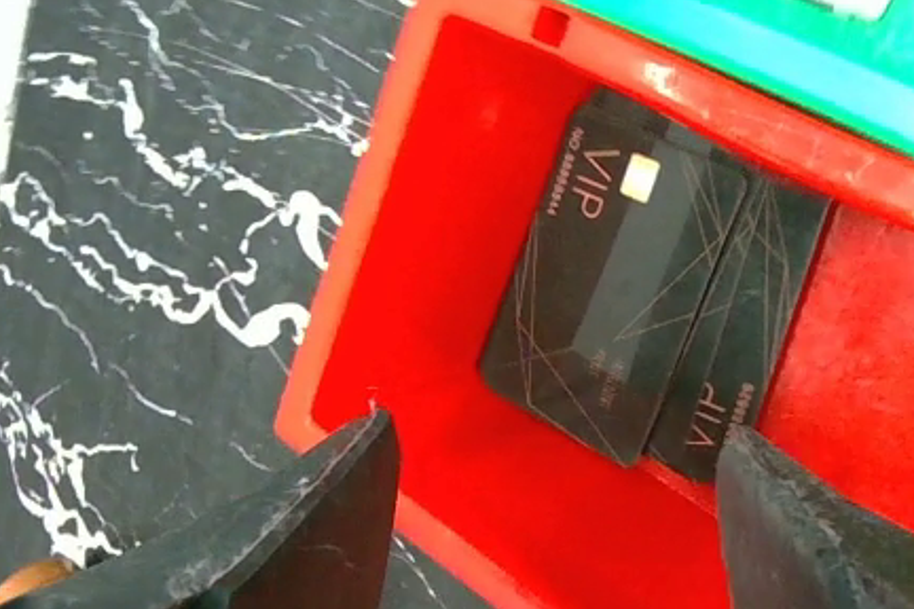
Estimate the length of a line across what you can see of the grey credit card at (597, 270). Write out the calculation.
True span ≈ 5.3 cm
Edge pixels: (524, 242), (696, 309)
Apparent span = √((696 - 524)² + (309 - 242)²) = 185 px
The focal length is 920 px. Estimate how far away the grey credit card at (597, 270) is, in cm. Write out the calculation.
Depth = focal length × true span / apparent span = 920 × 5.3 / 185 = 26.4 cm
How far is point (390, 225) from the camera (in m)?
0.209
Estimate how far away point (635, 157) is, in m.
0.241
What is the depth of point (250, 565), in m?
0.087
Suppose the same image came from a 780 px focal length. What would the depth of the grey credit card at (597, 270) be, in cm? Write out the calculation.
Depth = focal length × true span / apparent span = 780 × 5.3 / 185 = 22.3 cm
